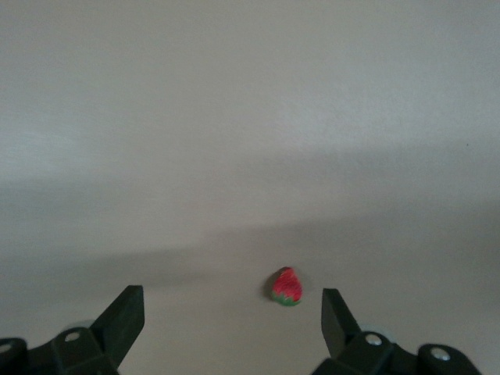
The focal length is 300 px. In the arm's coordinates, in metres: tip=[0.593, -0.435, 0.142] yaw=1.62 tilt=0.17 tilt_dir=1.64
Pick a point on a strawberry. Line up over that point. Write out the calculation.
Strawberry: pixel (287, 288)
Going straight down, the gripper lands at: (218, 241)
Error right in the picture ≈ 0.065 m
Error up in the picture ≈ -0.047 m
Picture right, in the arm's axes = (cos(yaw), sin(yaw)) = (cos(1.62), sin(1.62)) = (-0.049, 0.999)
Picture up, in the arm's axes = (-sin(yaw), cos(yaw)) = (-0.999, -0.049)
Move = error right × picture right + error up × picture up = 0.065 × (-0.049, 0.999) + (-0.047) × (-0.999, -0.049) = (0.044, 0.067) m
Target = tip + move = (0.593, -0.435) + (0.044, 0.067) = (0.637, -0.368) m
Length of the move = √(0.044² + 0.067²) = 0.080 m
Lined up to begin with (within 0.02 m)? 0.080 ≥ 0.02, so no
